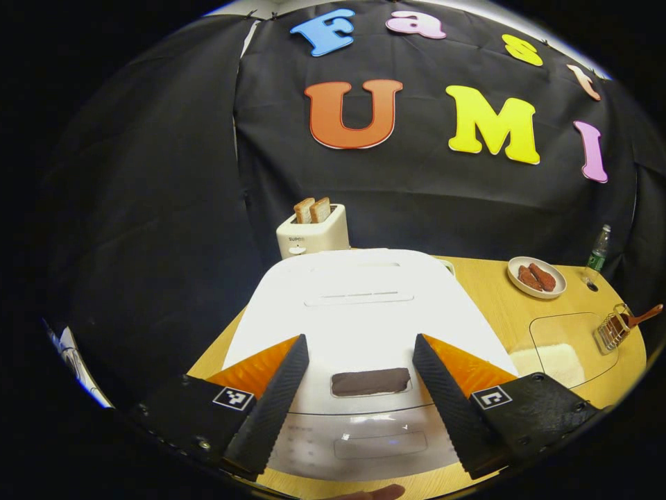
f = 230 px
Prompt: closest to cam between point [270, 204] and point [262, 384]?
A) point [270, 204] B) point [262, 384]
Response: B

Prompt: How big is the depth gap between point [411, 244] and point [510, 262]?
A) 0.089 m B) 0.227 m C) 0.055 m D) 0.142 m
Response: B

Prompt: At what distance from the camera does point [316, 124] appear?
A) 0.587 m B) 0.313 m
Response: A

